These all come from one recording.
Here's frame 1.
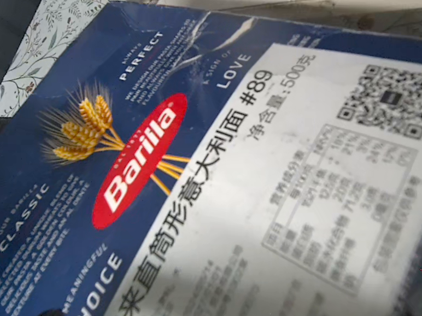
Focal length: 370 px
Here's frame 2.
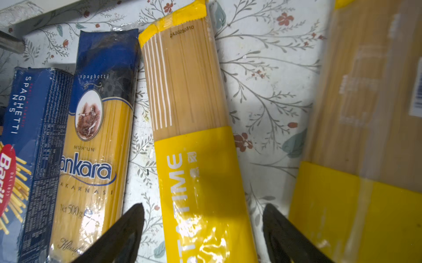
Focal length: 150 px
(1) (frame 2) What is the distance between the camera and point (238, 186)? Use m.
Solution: 0.130 meters or so.
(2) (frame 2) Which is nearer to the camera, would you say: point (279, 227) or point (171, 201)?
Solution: I'd say point (279, 227).
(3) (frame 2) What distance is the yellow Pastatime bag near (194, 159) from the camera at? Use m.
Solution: The camera is 0.135 meters from the yellow Pastatime bag near (194, 159).
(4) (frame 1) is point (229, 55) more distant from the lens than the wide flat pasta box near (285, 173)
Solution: yes
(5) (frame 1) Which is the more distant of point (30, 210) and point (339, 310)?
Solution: The farther one is point (30, 210).
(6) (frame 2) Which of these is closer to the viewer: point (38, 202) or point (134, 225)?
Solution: Point (134, 225), it seems.
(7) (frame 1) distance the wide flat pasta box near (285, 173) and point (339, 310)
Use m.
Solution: 0.034 meters
